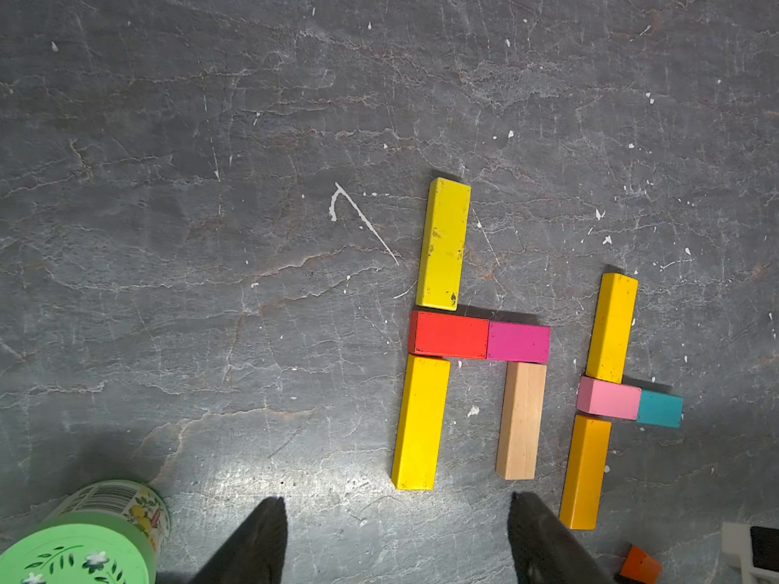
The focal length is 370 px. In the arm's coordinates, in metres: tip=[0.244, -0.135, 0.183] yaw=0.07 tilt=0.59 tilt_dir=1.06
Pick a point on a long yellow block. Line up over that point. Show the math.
Long yellow block: at (420, 428)
Where the gripper would land: (313, 397)
Error right in the image ≈ 0.074 m
Error up in the image ≈ -0.023 m
Image right, in the arm's axes = (cos(yaw), sin(yaw)) = (cos(0.07), sin(0.07)) = (0.998, 0.070)
Image up, in the arm's axes = (-sin(yaw), cos(yaw)) = (-0.070, 0.998)
Move = error right · image right + error up · image up = 0.074 · (0.998, 0.070) + (-0.023) · (-0.070, 0.998) = (0.075, -0.018) m
Goal = tip + move = (0.244, -0.135) + (0.075, -0.018) = (0.319, -0.153) m
Length of the move = √(0.075² + (-0.018)²) = 0.077 m
Lined up already (within 0.02 m)? 0.077 ≥ 0.02, so no
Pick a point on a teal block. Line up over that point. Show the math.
Teal block: at (660, 407)
Where the gripper would land: (313, 397)
Error right in the image ≈ 0.320 m
Error up in the image ≈ -0.028 m
Image right, in the arm's axes = (cos(yaw), sin(yaw)) = (cos(0.07), sin(0.07)) = (0.998, 0.070)
Image up, in the arm's axes = (-sin(yaw), cos(yaw)) = (-0.070, 0.998)
Move = error right · image right + error up · image up = 0.320 · (0.998, 0.070) + (-0.028) · (-0.070, 0.998) = (0.321, -0.006) m
Goal = tip + move = (0.244, -0.135) + (0.321, -0.006) = (0.565, -0.141) m
Length of the move = √(0.321² + (-0.006)²) = 0.321 m
Lined up already (within 0.02 m)? 0.321 ≥ 0.02, so no
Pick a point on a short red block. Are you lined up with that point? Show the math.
Short red block: at (445, 335)
Where the gripper would land: (313, 397)
Error right in the image ≈ 0.092 m
Error up in the image ≈ 0.040 m
Image right, in the arm's axes = (cos(yaw), sin(yaw)) = (cos(0.07), sin(0.07)) = (0.998, 0.070)
Image up, in the arm's axes = (-sin(yaw), cos(yaw)) = (-0.070, 0.998)
Move = error right · image right + error up · image up = 0.092 · (0.998, 0.070) + 0.040 · (-0.070, 0.998) = (0.089, 0.046) m
Goal = tip + move = (0.244, -0.135) + (0.089, 0.046) = (0.333, -0.089) m
Length of the move = √(0.089² + 0.046²) = 0.100 m
Lined up (within 0.02 m)? 0.100 ≥ 0.02, so no
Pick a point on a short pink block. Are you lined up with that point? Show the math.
Short pink block: at (605, 399)
Where the gripper would land: (313, 397)
Error right in the image ≈ 0.251 m
Error up in the image ≈ -0.016 m
Image right, in the arm's axes = (cos(yaw), sin(yaw)) = (cos(0.07), sin(0.07)) = (0.998, 0.070)
Image up, in the arm's axes = (-sin(yaw), cos(yaw)) = (-0.070, 0.998)
Move = error right · image right + error up · image up = 0.251 · (0.998, 0.070) + (-0.016) · (-0.070, 0.998) = (0.252, 0.002) m
Goal = tip + move = (0.244, -0.135) + (0.252, 0.002) = (0.496, -0.133) m
Length of the move = √(0.252² + 0.002²) = 0.252 m
Lined up (within 0.02 m)? 0.252 ≥ 0.02, so no
